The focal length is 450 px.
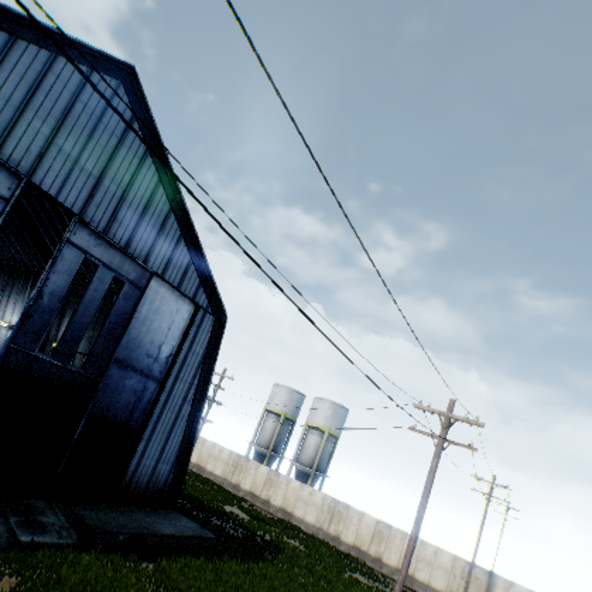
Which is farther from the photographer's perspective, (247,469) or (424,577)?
(247,469)

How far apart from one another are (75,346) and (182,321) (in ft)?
20.4

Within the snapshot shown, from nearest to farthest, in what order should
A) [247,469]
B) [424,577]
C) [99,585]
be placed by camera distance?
[99,585] < [424,577] < [247,469]

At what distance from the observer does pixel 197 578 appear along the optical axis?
16.7 meters

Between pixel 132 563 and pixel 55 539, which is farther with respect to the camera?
pixel 132 563

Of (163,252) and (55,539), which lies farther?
(163,252)

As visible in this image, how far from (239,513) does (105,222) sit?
27026 mm

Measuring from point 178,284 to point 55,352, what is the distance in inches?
278

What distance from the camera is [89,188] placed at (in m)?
17.4

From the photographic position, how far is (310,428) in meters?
50.4

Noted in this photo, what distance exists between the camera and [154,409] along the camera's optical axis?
21.8 meters

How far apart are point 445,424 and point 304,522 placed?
2864 cm

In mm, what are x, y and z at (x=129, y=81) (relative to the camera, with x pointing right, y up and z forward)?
(-6953, 8778, 18319)

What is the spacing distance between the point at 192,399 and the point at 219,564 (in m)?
8.36

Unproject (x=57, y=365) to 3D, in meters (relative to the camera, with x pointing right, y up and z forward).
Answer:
(-9.61, -2.80, 16.97)

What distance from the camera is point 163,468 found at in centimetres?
2319

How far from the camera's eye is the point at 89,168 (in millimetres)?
17287

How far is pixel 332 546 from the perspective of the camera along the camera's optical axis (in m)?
37.7

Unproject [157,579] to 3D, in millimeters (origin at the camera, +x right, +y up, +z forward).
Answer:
(-4898, -9979, 14911)

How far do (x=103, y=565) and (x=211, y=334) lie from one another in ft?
42.7

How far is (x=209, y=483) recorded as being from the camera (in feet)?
136

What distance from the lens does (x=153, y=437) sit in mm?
22255

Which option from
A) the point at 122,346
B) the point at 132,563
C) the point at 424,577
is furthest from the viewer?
the point at 424,577
